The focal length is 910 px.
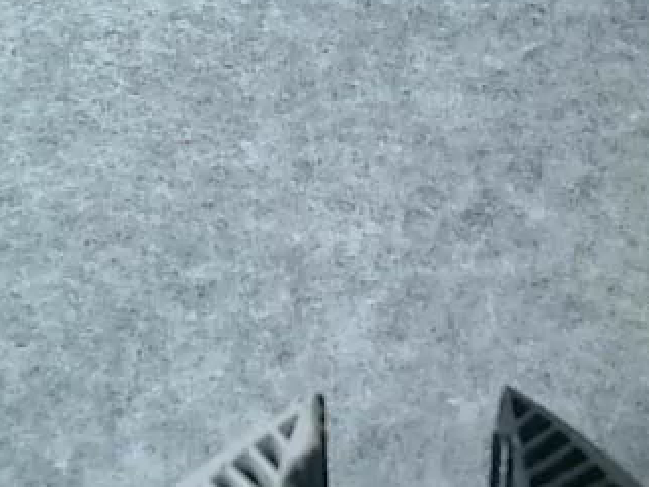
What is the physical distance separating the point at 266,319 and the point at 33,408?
4.6cm

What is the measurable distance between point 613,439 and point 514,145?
7.3 cm

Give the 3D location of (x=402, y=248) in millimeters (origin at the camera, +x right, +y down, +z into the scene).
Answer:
(17, 1, 195)

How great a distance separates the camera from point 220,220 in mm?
200

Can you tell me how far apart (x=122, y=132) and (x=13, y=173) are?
0.024 m

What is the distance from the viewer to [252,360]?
182 mm

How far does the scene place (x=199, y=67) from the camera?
0.733 feet

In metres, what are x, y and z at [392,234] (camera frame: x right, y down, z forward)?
(0.015, -0.002, 0.197)

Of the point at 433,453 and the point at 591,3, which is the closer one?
the point at 433,453

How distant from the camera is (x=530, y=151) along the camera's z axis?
207 mm

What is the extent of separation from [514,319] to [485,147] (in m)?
0.045

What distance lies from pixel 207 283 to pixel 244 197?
0.022 meters

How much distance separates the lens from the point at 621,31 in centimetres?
22.6

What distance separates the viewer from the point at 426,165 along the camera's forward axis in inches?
8.12

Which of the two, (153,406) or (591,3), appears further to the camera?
(591,3)

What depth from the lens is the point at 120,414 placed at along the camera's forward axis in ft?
0.578

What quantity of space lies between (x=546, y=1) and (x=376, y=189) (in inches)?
2.86

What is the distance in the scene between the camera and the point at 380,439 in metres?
0.172

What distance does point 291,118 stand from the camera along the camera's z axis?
0.704ft

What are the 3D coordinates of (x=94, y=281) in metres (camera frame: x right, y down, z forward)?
(-0.046, 0.008, 0.193)
